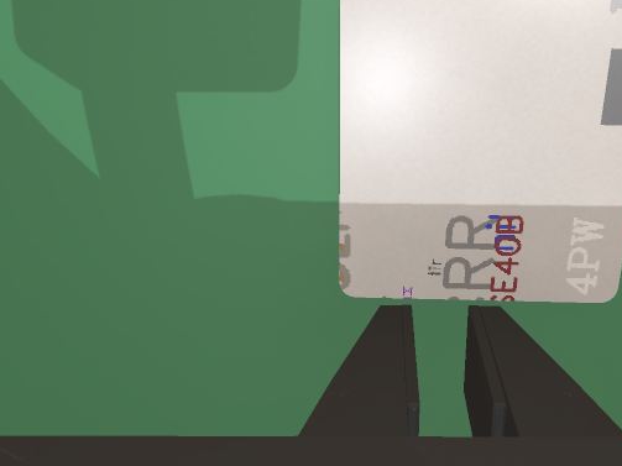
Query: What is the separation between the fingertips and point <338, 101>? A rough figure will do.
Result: approximately 5 cm
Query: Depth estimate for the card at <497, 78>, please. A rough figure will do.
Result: approximately 11 cm
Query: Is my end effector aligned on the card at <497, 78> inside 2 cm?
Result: no
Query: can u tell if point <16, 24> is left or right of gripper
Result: left
